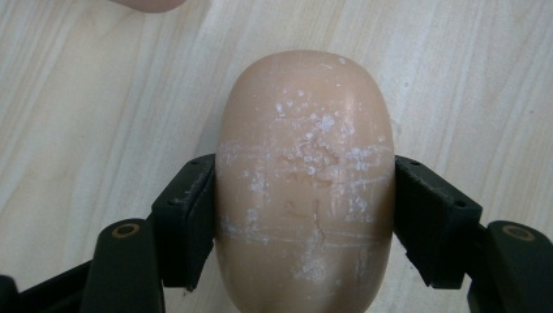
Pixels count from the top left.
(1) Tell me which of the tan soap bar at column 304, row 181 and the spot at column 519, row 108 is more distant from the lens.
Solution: The spot at column 519, row 108 is more distant.
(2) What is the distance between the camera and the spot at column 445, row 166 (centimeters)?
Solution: Its depth is about 12.8 cm.
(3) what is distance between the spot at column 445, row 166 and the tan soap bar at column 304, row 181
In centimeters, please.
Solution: 8.9 cm
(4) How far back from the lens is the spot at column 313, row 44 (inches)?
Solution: 5.1 in, roughly.
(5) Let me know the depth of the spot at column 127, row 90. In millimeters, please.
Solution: Somewhere near 127 mm.
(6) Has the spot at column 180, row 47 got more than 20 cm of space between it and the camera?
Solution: No
